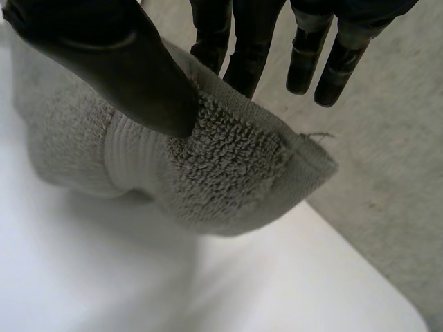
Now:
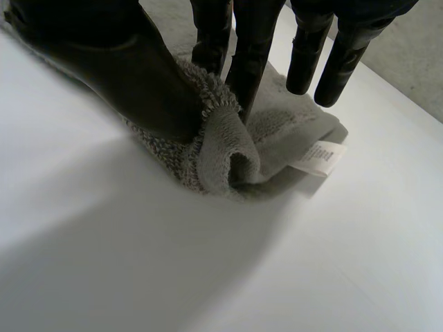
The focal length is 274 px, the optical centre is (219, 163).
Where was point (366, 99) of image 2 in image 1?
[299, 242]
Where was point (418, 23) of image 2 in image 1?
[340, 179]
